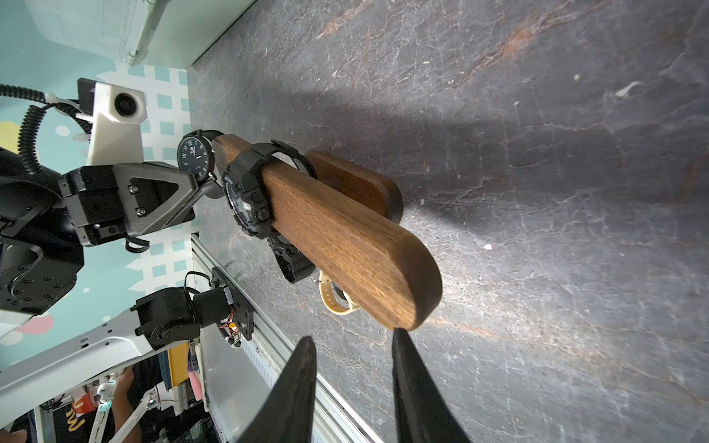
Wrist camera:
In this picture, how far from the camera is the point at (327,53)? Report lengths in inches. Answer in JSON.

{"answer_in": 9.6}

does the camera sit more than 13 inches from the point at (188,253)
Answer in JSON.

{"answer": true}

How far is the point at (485,182) to the point at (413,194)? Report lengths in inches. Answer in JSON.

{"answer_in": 2.1}

